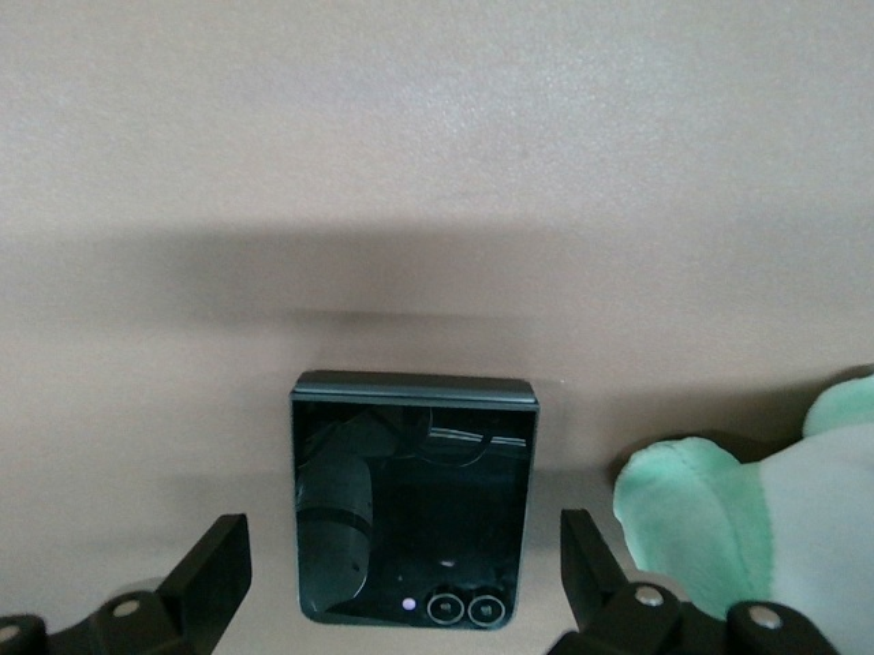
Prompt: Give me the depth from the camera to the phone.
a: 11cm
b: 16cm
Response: b

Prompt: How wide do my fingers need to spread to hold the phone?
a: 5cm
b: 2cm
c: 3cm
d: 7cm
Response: d

